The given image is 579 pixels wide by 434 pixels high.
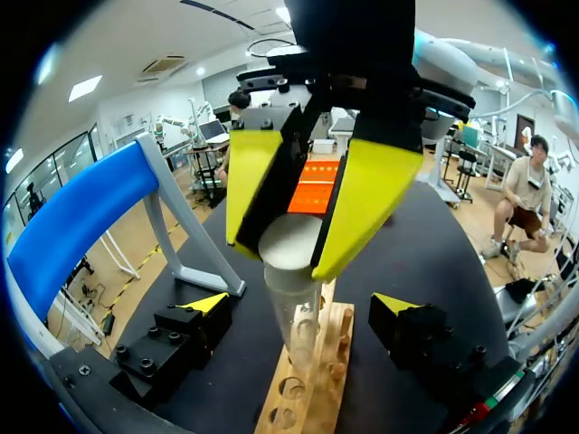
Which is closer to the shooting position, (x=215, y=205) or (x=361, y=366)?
(x=361, y=366)

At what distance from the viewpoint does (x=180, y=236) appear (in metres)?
1.76

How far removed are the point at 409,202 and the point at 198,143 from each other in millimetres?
2713

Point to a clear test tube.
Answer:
[298, 316]

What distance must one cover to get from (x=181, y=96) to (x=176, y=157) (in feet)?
6.31

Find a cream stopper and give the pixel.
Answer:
(289,240)

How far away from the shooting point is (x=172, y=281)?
0.32 m

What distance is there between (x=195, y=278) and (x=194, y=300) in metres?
0.04

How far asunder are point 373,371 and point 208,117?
3.54m

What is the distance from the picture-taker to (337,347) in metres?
0.20

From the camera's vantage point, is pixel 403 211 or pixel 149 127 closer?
pixel 403 211

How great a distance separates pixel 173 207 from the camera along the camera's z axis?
0.654 feet

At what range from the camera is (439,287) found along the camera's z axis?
0.840 feet

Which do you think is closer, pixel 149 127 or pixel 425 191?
pixel 425 191

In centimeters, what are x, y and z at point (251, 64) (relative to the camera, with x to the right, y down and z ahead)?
(-130.7, -446.0, 376.8)

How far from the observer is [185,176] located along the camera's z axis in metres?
3.38

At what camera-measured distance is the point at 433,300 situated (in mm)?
239

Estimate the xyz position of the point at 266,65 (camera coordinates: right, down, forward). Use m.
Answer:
(-0.865, -4.346, 3.780)

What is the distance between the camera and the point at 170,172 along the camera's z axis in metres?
0.19
